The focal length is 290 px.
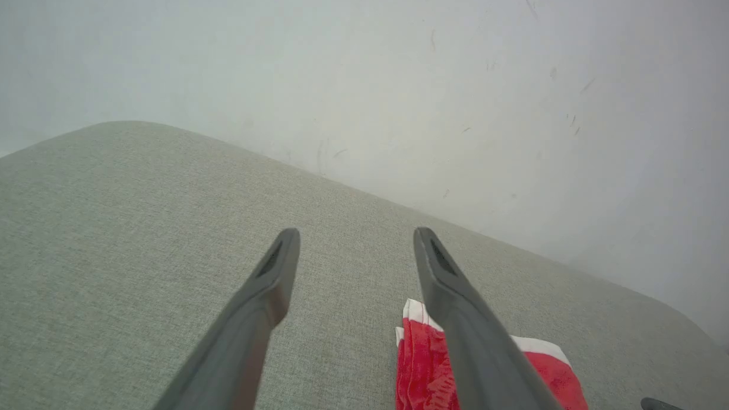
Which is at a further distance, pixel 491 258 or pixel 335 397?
pixel 491 258

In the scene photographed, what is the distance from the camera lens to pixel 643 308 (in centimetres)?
43.8

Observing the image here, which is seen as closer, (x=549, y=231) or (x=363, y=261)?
(x=363, y=261)

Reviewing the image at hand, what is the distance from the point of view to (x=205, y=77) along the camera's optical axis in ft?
1.651

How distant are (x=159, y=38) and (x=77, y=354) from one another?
0.511m

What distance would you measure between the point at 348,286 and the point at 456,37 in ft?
1.335

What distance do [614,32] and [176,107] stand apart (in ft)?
2.440

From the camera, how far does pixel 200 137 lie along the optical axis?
0.431 metres

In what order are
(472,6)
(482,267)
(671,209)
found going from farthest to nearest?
(671,209), (472,6), (482,267)

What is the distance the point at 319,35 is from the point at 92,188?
36.4 centimetres

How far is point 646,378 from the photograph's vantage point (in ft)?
0.963

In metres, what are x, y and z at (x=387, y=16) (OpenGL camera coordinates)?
(0.034, 0.287, -0.431)

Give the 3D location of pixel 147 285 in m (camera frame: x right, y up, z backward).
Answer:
(-0.154, -0.057, -0.208)

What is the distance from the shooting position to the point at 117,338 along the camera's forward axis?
17.7 cm

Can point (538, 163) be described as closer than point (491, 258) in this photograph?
No

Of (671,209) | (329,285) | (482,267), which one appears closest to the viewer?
(329,285)

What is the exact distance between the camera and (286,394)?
0.181 meters

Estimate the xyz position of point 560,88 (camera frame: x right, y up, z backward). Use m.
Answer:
(0.320, 0.191, -0.464)

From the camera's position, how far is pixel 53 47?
1.602 ft

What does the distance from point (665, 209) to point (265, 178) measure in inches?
30.11

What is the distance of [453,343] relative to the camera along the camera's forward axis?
72 millimetres

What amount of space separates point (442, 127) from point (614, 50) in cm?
28.3

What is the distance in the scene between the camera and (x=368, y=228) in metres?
0.351
